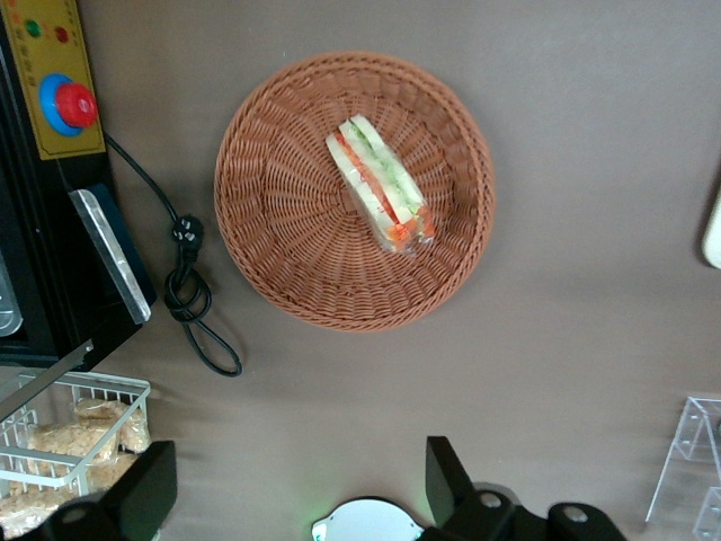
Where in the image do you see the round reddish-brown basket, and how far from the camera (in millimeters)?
(282,225), 515 millimeters

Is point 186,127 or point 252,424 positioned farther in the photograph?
point 252,424

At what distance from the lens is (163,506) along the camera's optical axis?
13.3 centimetres

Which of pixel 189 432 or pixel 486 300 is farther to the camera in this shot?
pixel 189 432

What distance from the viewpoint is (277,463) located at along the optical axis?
66.0 cm

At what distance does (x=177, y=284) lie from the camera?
545 mm

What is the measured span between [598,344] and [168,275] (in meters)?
0.55

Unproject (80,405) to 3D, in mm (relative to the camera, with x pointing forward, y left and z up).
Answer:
(611, 398, -182)

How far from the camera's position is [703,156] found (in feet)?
1.50

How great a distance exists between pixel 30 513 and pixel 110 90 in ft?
1.69

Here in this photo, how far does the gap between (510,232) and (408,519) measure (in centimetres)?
45.6

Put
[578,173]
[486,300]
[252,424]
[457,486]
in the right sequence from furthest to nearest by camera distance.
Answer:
[252,424] > [486,300] > [578,173] > [457,486]

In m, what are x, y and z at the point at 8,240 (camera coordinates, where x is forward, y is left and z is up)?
(0.418, 0.342, 0.034)

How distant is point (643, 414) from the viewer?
1.874ft

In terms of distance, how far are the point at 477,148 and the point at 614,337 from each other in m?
0.30

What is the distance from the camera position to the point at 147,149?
511 mm

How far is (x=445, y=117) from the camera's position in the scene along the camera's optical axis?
42.6cm

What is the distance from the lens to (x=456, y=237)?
0.48m

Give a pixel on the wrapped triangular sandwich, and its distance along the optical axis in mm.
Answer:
(381, 183), 398 mm
